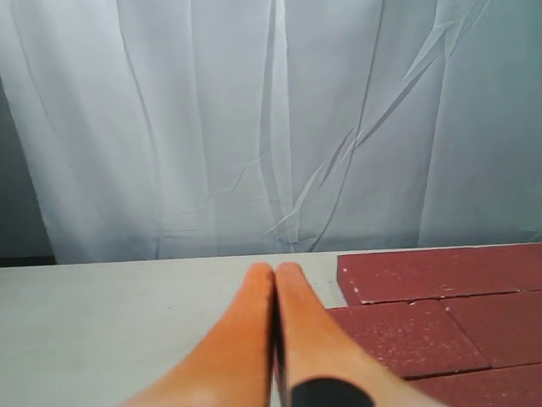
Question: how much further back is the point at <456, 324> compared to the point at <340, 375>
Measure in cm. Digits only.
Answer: 48.0

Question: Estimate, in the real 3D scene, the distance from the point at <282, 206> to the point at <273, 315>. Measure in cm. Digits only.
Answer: 69.1

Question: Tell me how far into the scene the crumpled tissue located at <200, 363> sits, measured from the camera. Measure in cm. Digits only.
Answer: Crumpled tissue not visible

